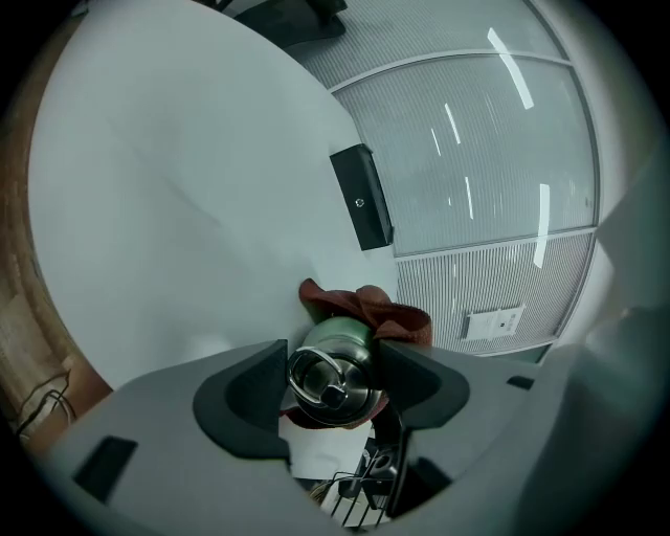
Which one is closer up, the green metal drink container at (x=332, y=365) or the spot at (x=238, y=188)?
Measured from the camera, the closer of the green metal drink container at (x=332, y=365) and the spot at (x=238, y=188) is the green metal drink container at (x=332, y=365).
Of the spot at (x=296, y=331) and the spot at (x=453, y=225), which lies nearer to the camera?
Comparing the spot at (x=296, y=331) and the spot at (x=453, y=225), the smaller distance from the camera belongs to the spot at (x=296, y=331).
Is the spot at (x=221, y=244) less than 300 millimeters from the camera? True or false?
True.
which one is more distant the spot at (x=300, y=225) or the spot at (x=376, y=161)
Seen from the camera, of the spot at (x=300, y=225) and the spot at (x=376, y=161) the further one is the spot at (x=376, y=161).
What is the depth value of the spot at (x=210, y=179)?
The spot at (x=210, y=179) has a depth from the camera of 105 millimeters.
